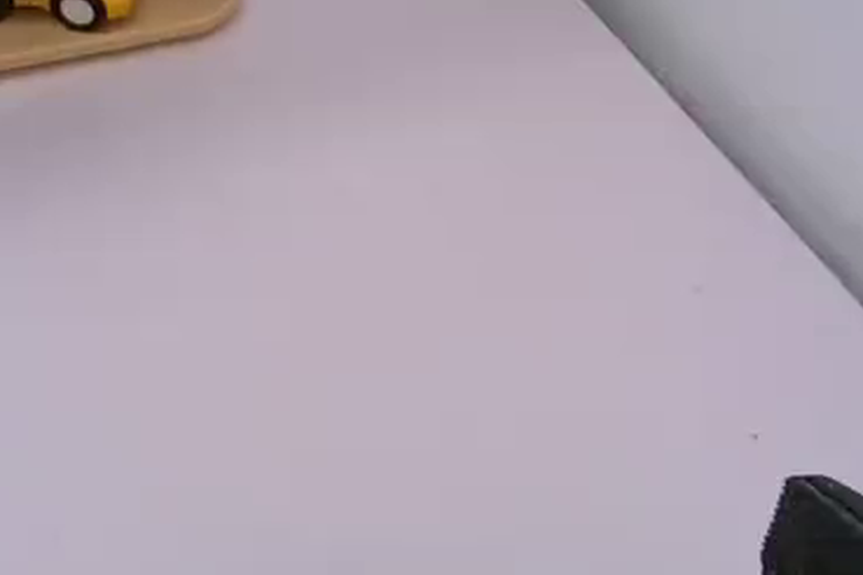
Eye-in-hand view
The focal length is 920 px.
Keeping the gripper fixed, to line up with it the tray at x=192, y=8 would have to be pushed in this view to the right.
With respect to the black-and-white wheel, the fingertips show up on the right side of the frame.
